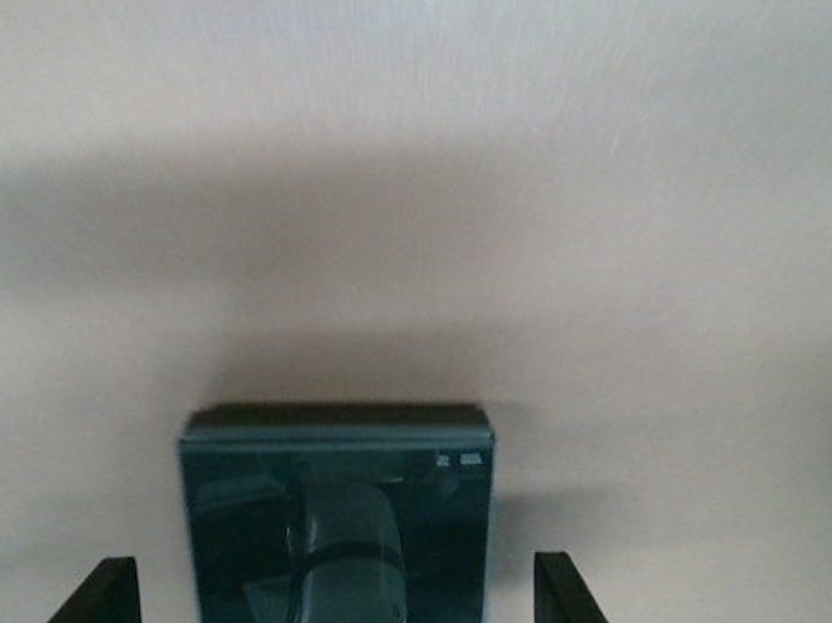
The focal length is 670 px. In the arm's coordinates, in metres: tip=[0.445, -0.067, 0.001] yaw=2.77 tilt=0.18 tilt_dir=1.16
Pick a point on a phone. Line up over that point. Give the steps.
Phone: pixel (334, 495)
Where the gripper would land: (337, 566)
Offset right in the picture ≈ 0.000 m
Offset up in the picture ≈ 0.024 m
Picture right, in the arm's axes = (cos(yaw), sin(yaw)) = (cos(2.77), sin(2.77)) = (-0.932, 0.363)
Picture up, in the arm's axes = (-sin(yaw), cos(yaw)) = (-0.363, -0.932)
Move = offset right × picture right + offset up × picture up = 0.000 × (-0.932, 0.363) + 0.024 × (-0.363, -0.932) = (-0.009, -0.022) m
Target = tip + move = (0.445, -0.067) + (-0.009, -0.022) = (0.436, -0.089) m
Length of the move = √((-0.009)² + (-0.022)²) = 0.024 m
Lined up already (within 0.02 m)? 0.024 ≥ 0.02, so no
